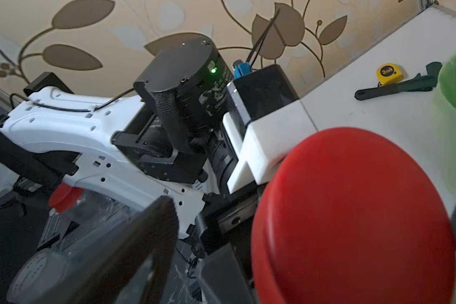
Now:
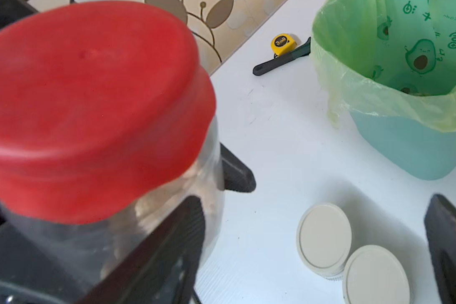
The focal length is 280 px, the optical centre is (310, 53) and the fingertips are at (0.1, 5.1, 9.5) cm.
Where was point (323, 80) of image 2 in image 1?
[444, 138]
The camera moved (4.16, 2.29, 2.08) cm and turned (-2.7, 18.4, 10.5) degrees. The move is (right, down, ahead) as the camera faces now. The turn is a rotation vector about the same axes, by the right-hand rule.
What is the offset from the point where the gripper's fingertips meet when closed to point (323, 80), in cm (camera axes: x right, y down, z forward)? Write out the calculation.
Same point in image 1: (444, 138)
Lens distortion: small
Corrected for the turn = (444, 138) rotated by (2.7, -18.4, -10.5) degrees = (355, 101)
Shift in x = 355 - 323 = 32 px
Pixels from centre = 355 - 310 = 45 px
Depth = (focal length × move right - pixels from centre × move ahead) / shift = (280 × 4.16 - 45 × 2.08) / 32 = (1164.8 - 93.6) / 32 = 1071.2 / 32 = 33.5 cm
Right of the camera = (x - centre x) × depth / focal length = (323 - 310) × 33.5 / 280 = 1.6 cm
Down from the camera = (y - centre y) × depth / focal length = (80 - 53) × 33.5 / 280 = 3.2 cm
Offset = (right, down, depth) - fingertips = (1.6, 3.2, 33.5) - (0.1, 5.1, 9.5) = (1.5, -1.9, 24.0) cm
Between the fingers? no
